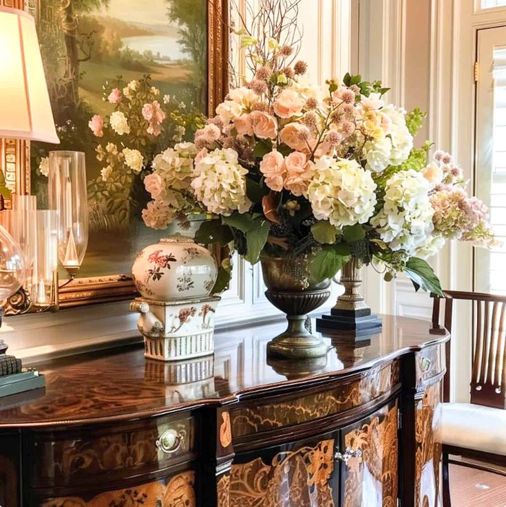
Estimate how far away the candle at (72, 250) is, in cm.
168.5
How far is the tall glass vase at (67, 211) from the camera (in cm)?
166.9
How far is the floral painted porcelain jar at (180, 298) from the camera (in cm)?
163.9
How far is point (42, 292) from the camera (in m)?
1.56
